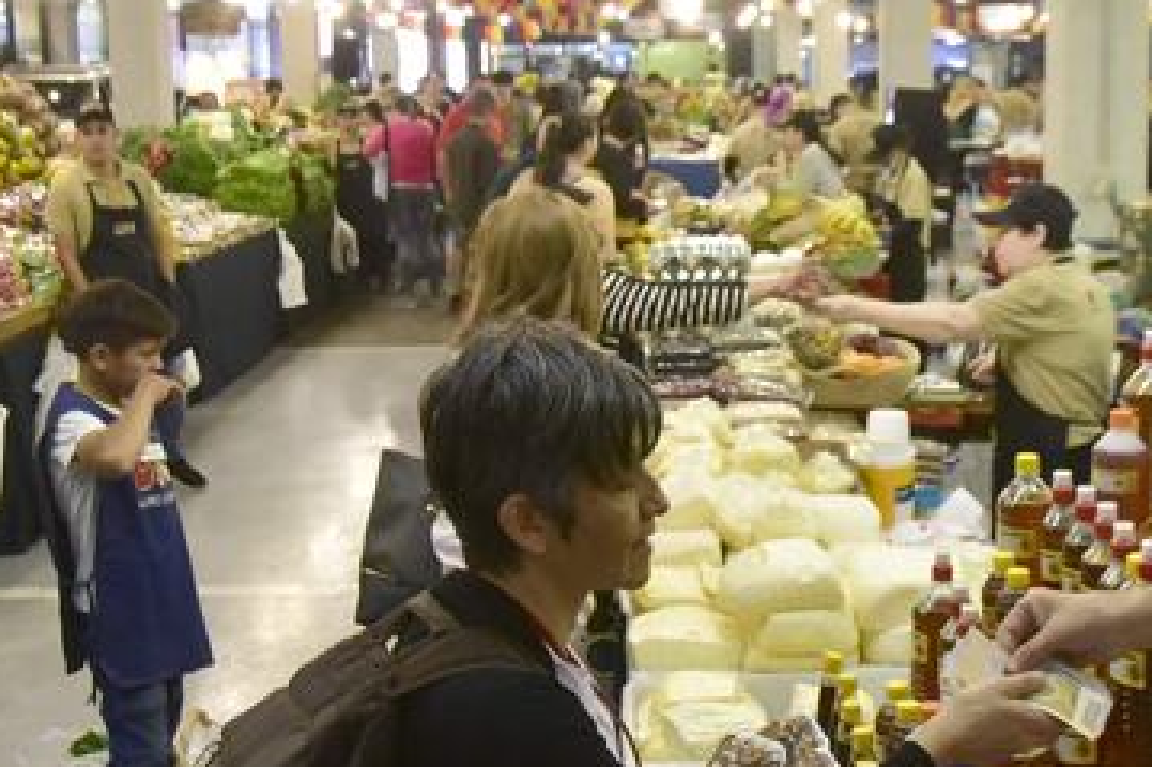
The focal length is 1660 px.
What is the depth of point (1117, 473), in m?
3.160
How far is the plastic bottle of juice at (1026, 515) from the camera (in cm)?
299.6
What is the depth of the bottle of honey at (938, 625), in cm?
282.6
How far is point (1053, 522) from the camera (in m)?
2.885
